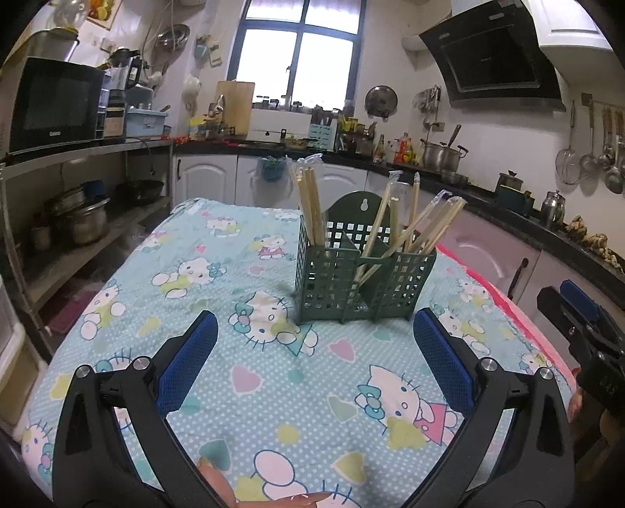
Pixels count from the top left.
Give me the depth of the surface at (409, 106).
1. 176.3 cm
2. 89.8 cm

1.

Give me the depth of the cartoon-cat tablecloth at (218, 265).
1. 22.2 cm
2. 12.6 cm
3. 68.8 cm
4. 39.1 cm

4.

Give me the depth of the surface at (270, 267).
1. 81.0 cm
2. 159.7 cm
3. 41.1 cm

3.

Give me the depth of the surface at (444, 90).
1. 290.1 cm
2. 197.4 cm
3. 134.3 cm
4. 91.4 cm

3.

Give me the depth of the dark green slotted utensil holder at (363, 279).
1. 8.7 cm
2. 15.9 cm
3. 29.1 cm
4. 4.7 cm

3.

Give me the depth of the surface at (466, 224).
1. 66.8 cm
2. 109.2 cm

1.

